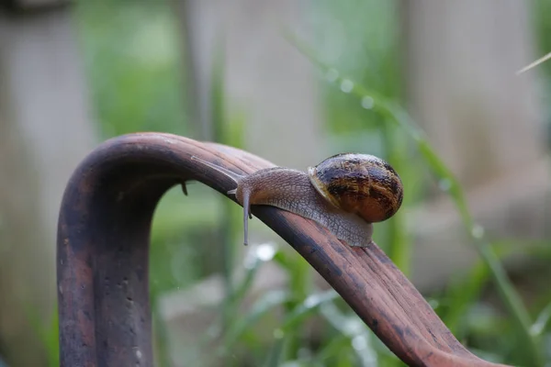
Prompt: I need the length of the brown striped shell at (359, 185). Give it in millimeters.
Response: The longest visible dimension of the brown striped shell at (359, 185) is 28 mm.

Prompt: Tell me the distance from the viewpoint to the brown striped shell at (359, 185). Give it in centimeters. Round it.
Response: Looking through the camera, the brown striped shell at (359, 185) is about 31 cm away.

